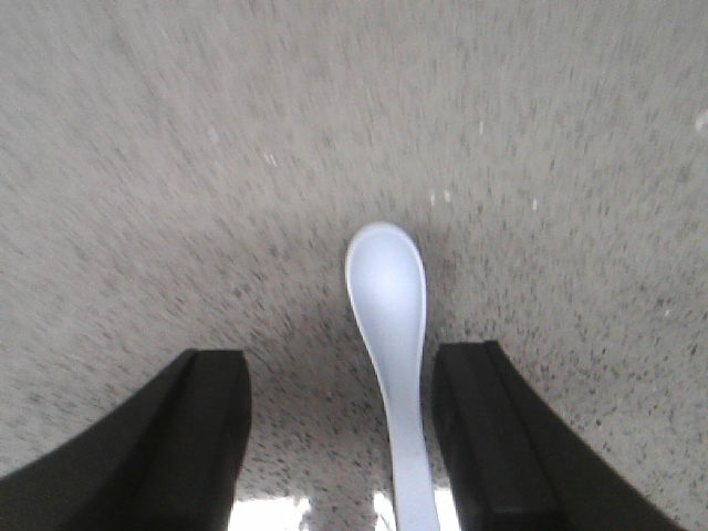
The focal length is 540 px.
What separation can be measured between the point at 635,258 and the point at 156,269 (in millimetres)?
237

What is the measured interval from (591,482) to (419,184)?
0.725ft

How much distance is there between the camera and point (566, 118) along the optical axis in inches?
11.58

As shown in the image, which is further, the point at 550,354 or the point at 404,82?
the point at 404,82

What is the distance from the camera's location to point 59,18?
318mm

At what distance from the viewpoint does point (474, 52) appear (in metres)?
0.31

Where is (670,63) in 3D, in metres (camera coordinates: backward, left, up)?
(-0.304, -0.182, 0.099)

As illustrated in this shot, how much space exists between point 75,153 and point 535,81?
25.0cm

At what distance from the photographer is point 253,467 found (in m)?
0.25

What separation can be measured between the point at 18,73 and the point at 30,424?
0.19 metres

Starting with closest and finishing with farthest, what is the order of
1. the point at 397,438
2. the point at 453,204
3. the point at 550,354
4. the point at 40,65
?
1. the point at 397,438
2. the point at 550,354
3. the point at 453,204
4. the point at 40,65

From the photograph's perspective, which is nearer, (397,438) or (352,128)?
(397,438)

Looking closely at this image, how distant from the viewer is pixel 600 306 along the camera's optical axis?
10.44 inches

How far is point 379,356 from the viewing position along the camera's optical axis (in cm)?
24.3

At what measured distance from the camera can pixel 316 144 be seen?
0.955ft

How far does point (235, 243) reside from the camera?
27.6 cm

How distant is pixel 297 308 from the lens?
0.27 m

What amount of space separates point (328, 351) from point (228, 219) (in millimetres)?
84

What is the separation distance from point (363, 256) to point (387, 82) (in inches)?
4.26

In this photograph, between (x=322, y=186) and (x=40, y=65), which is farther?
(x=40, y=65)

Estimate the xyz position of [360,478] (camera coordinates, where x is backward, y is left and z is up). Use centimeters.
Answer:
(-24.4, -0.9, -10.4)

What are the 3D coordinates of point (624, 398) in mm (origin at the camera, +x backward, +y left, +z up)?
(-253, -130, -71)

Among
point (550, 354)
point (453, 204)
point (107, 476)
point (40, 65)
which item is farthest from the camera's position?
point (40, 65)
